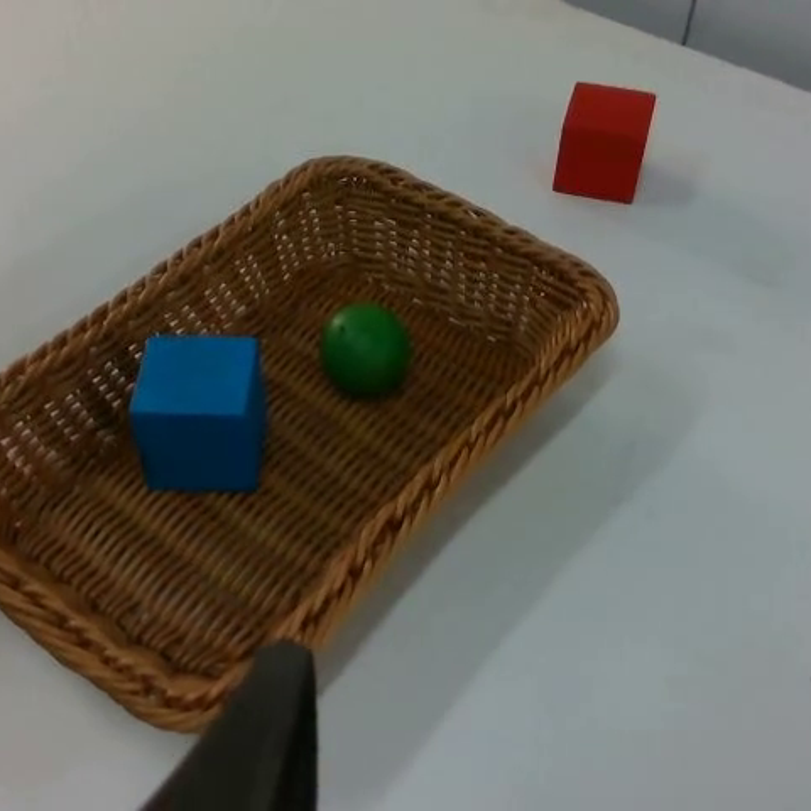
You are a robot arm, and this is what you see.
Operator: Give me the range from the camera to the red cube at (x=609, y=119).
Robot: around 24.0 inches
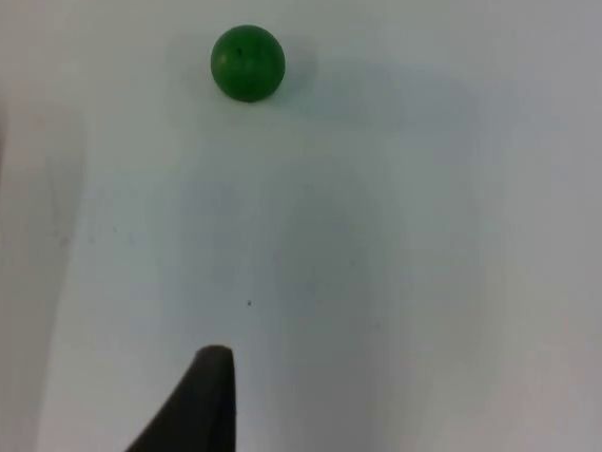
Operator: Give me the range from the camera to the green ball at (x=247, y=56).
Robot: around 14.4 inches
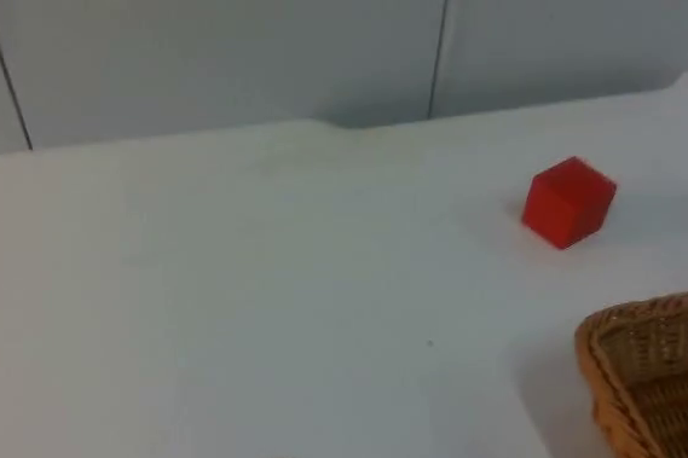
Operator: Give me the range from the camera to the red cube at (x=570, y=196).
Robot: around 23.4 inches
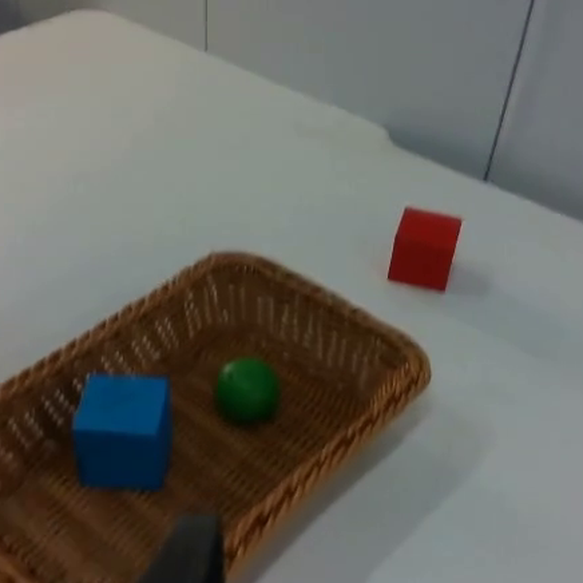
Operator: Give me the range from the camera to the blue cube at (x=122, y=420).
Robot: around 18.6 inches
